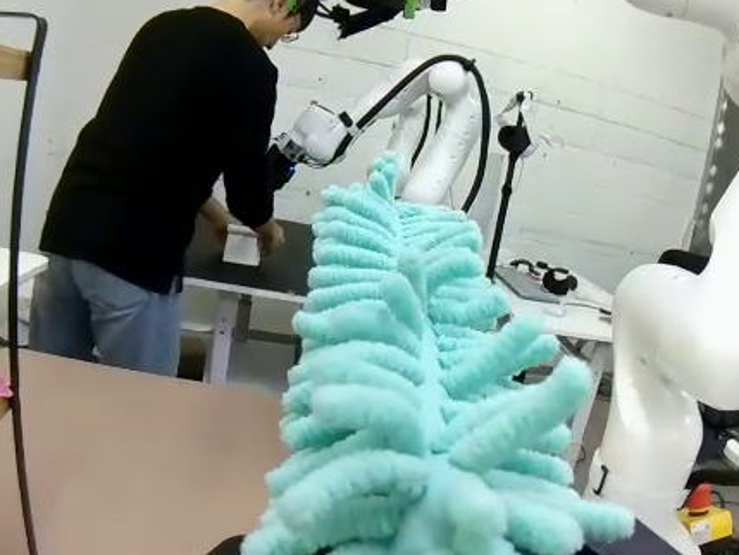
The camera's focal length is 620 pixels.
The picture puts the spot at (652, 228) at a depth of 3.56 metres.
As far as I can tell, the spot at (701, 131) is 3.45 metres from the camera.
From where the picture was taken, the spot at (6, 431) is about 0.52 metres away.
